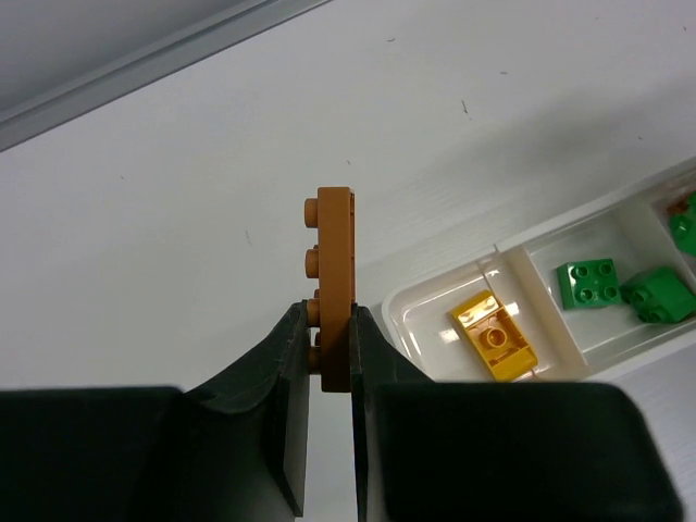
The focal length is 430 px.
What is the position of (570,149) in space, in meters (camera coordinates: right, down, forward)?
(0.171, -0.088, 0.331)

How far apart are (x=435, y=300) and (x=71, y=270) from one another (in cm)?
29.6

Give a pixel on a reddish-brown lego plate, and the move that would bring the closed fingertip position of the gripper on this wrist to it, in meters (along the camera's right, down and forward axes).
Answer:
[335,235], offset (0.002, -0.026, -0.027)

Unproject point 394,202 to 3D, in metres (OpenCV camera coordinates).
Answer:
(0.033, -0.046, 0.336)

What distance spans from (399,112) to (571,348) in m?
0.221

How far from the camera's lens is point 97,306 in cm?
34.0

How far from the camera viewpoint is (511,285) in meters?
0.310

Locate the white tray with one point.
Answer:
(435, 288)

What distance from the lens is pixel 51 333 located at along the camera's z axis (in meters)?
0.339

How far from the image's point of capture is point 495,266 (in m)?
0.312

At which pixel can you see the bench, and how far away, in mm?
[163, 218], 352 mm

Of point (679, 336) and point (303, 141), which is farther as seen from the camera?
point (303, 141)

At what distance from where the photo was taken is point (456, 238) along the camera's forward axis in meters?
0.325

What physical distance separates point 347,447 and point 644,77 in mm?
368

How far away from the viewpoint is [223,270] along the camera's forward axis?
13.29 inches

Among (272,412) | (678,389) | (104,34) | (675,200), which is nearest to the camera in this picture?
(272,412)

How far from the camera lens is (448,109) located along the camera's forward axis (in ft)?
1.143

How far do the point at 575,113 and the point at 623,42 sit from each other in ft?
0.248

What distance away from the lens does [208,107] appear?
14.56 inches

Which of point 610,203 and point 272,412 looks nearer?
point 272,412
